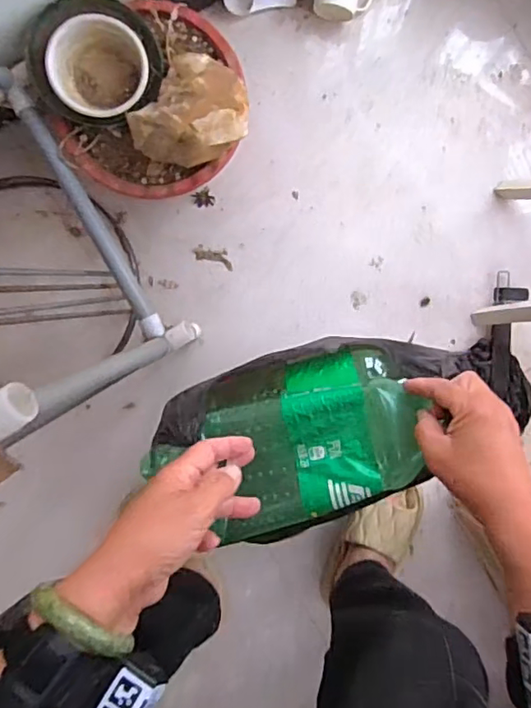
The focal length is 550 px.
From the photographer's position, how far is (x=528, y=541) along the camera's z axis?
0.386m

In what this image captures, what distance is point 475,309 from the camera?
2.852ft

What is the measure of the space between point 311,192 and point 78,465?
1.952ft

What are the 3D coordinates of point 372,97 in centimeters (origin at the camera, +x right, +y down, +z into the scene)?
(17.1, -40.8, 83.8)

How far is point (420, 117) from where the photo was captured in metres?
0.836

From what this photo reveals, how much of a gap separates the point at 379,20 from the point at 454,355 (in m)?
0.543

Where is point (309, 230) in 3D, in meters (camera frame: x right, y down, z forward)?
(0.073, -0.201, 0.880)

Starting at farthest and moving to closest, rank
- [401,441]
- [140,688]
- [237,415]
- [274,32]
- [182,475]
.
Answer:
[274,32], [237,415], [401,441], [182,475], [140,688]

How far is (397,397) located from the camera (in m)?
0.498

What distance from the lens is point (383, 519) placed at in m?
0.875

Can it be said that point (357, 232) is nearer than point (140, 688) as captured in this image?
No

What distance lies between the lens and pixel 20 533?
97.9 cm

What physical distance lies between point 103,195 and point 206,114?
0.946 feet

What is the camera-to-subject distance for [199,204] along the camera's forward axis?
889 millimetres

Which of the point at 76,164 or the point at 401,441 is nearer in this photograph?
the point at 401,441

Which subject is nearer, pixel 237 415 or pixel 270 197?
pixel 237 415

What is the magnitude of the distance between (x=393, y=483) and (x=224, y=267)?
515 mm

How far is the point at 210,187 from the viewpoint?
2.896ft

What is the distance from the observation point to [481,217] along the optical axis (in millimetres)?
850

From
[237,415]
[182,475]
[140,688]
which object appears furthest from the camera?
[237,415]

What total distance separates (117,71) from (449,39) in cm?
50.9

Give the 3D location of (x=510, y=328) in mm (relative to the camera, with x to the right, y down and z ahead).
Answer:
(401, -42, 865)

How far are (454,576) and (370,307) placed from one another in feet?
1.432
